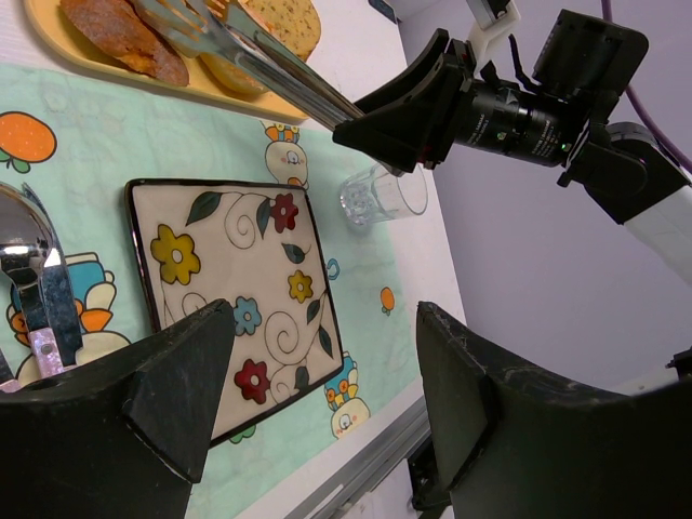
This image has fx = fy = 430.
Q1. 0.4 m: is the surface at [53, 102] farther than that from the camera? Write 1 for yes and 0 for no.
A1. 0

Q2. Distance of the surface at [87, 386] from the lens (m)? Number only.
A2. 0.07

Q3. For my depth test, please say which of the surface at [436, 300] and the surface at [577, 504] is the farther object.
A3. surface at [436, 300]

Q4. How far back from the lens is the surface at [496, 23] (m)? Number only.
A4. 0.31

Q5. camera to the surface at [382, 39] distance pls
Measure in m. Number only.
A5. 0.76

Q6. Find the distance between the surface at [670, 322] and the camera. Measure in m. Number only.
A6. 0.69

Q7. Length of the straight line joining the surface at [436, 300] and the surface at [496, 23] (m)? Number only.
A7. 0.50

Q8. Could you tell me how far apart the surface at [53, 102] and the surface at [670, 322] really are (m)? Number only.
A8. 0.87

